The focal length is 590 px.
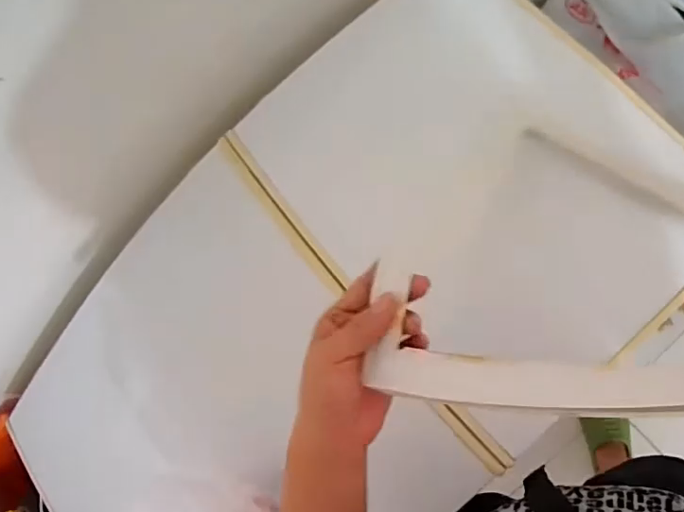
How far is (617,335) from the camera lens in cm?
53.7

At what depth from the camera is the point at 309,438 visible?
390 mm

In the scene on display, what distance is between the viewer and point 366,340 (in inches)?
15.41

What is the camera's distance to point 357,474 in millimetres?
392

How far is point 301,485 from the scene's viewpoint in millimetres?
386

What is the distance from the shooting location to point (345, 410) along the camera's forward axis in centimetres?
39.2

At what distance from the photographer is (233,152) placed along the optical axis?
2.356 ft
